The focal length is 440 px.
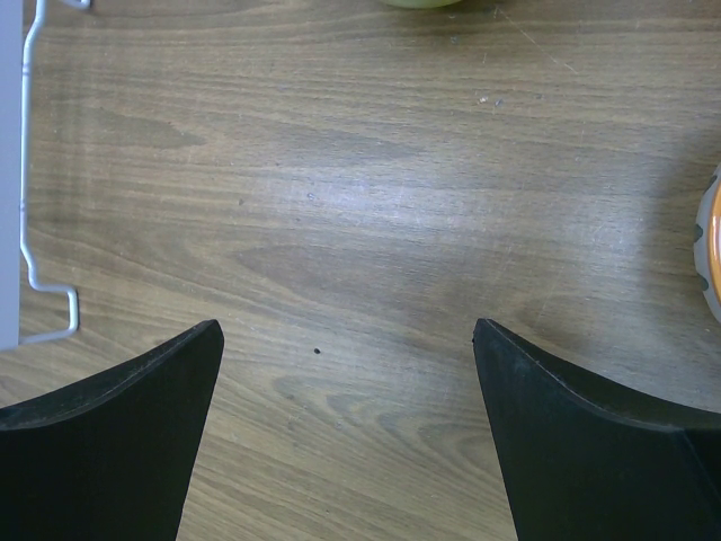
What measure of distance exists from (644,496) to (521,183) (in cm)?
15.8

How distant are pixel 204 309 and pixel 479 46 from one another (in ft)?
0.68

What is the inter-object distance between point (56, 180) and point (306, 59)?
8.33 inches

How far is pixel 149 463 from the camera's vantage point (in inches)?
3.92

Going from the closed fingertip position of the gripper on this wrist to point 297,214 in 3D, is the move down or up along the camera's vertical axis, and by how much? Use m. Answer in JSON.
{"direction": "up", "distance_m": 0.051}

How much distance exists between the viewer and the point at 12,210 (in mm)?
260

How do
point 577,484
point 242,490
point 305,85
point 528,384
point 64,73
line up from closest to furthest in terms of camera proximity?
1. point 577,484
2. point 528,384
3. point 305,85
4. point 242,490
5. point 64,73

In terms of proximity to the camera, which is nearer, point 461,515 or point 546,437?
point 546,437

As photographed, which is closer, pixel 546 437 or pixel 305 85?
pixel 546 437

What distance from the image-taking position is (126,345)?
292 millimetres

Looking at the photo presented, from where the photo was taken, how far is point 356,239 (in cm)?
22.8

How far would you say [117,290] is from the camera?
29.4 centimetres

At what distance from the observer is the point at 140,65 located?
11.09 inches

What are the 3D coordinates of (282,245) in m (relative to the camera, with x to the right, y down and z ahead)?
(-0.045, -0.015, 0.245)

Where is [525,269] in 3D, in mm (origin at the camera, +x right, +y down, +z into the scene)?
(73, -1, 198)

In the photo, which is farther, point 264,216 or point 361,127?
point 264,216

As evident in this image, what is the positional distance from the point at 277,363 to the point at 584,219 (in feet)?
0.56

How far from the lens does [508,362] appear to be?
114mm

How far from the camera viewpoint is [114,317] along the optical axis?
29.6 cm

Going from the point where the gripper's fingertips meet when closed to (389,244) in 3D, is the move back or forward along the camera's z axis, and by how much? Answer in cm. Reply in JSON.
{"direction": "forward", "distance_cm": 7.3}

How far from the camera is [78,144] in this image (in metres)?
0.30

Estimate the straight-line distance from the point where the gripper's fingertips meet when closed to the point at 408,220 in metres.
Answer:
0.09

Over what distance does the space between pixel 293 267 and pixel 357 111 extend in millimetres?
89

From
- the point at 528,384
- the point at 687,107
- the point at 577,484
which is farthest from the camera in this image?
the point at 687,107

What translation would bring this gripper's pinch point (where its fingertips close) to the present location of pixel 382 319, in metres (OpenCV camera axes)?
(0.016, 0.004, 0.075)

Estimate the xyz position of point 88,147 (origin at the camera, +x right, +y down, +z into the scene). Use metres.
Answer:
(-0.190, -0.087, 0.302)

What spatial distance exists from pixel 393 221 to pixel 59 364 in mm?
273
